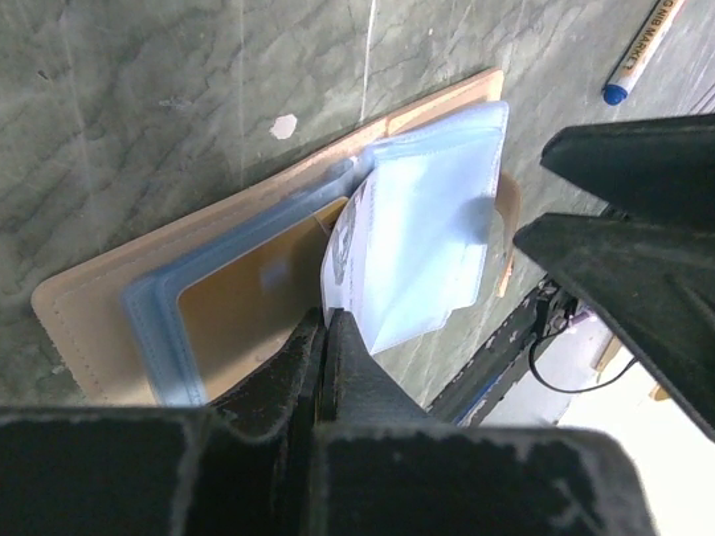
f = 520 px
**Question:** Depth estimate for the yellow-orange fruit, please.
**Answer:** can't see any yellow-orange fruit

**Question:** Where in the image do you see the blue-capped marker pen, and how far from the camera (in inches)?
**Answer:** (661, 16), 10.0 inches

